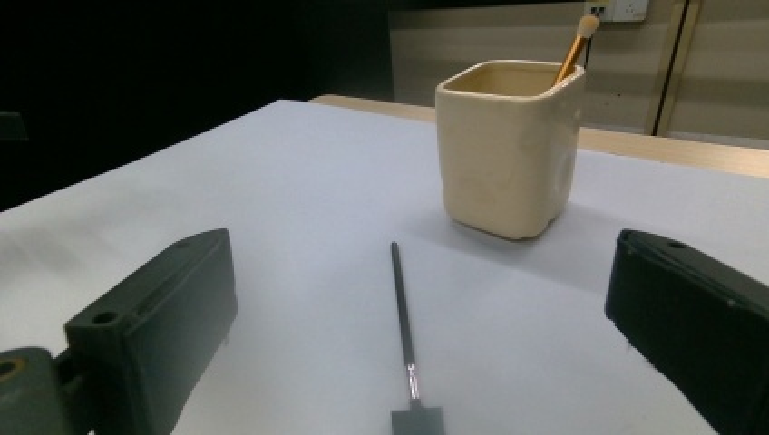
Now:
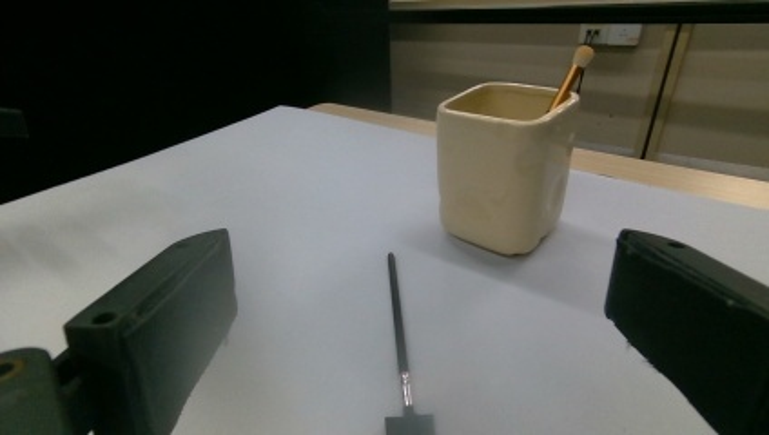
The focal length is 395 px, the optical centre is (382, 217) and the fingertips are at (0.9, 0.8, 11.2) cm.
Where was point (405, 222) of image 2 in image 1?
[408, 210]
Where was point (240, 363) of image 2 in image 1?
[241, 362]
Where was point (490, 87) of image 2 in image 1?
[491, 65]
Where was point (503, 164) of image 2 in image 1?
[506, 143]
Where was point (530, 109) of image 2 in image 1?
[533, 85]
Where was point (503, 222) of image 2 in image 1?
[509, 205]
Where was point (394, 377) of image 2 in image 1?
[400, 370]
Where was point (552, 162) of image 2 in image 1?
[558, 141]
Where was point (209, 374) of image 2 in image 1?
[209, 373]
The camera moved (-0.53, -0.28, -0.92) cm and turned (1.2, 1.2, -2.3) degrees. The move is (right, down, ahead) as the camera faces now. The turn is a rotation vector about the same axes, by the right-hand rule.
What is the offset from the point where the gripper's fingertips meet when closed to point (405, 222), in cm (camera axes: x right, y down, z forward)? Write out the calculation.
Same point in image 1: (408, 210)
Lens distortion: small
Corrected for the turn = (408, 210) rotated by (-1.2, -1.2, 2.3) degrees = (400, 219)
Shift in x = 400 − 405 = -5 px, too small to triangulate
Depth ≈ 35.7 cm
Right of the camera = (x − centre x) × depth ÷ focal length = (405 − 382) × 35.7 ÷ 395 = 2.1 cm
Down from the camera = (y − centre y) × depth ÷ focal length = (222 − 217) × 35.7 ÷ 395 = 0.5 cm
From the fingertips = (right, down, depth) − fingertips = (2.1, 0.5, 35.7) − (0.9, 0.8, 11.2) = (1.2, -0.3, 24.5) cm
If I closed now, would that point be between the fingertips? no
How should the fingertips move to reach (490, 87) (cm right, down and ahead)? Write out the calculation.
Same point in image 1: (491, 65)
Lens distortion: small
Corrected for the turn = (491, 65) rotated by (-1.2, -1.2, 2.3) degrees = (487, 80)
Shift in y = 80 − 87 = -7 px, too small to triangulate
Depth ≈ 31.8 cm
Right of the camera = (x − centre x) × depth ÷ focal length = (490 − 382) × 31.8 ÷ 395 = 8.7 cm
Down from the camera = (y − centre y) × depth ÷ focal length = (87 − 217) × 31.8 ÷ 395 = -10.5 cm
From the fingertips = (right, down, depth) − fingertips = (8.7, -10.5, 31.8) − (0.9, 0.8, 11.2) = (7.8, -11.3, 20.6) cm
If I closed now, would that point be between the fingertips? no
